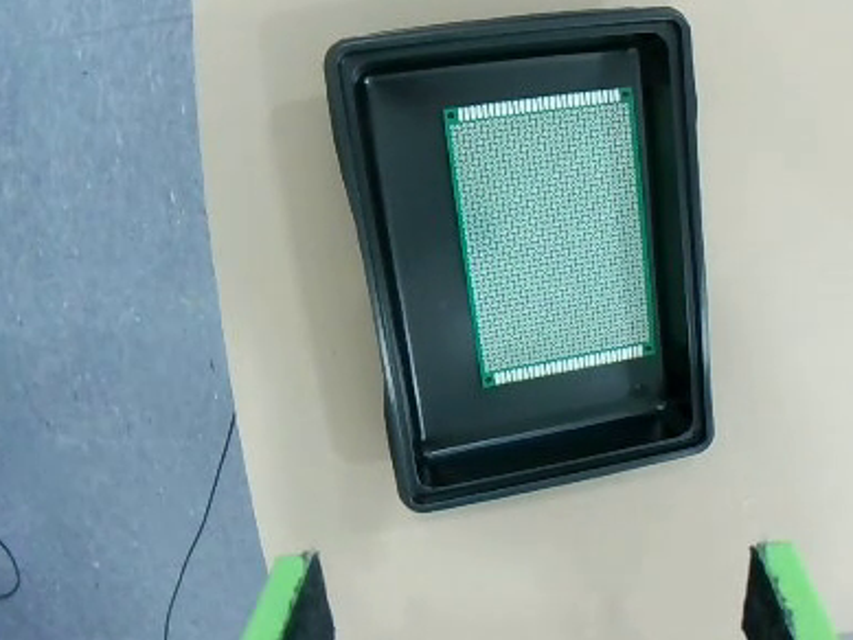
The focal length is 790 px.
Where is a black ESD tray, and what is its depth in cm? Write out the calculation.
Pixel: (472, 441)
Edges: (367, 277), (699, 230)
Span in pixels = sqrt((699 - 367)^2 + (277 - 230)^2) = 335 px
True span: about 13.2 cm
Distance from the camera = focal length * true span / span in pixels = 790 * 13.2 / 335 = 31.1 cm
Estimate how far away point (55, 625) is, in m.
1.225
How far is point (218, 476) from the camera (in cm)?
122.3
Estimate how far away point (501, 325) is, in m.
0.335
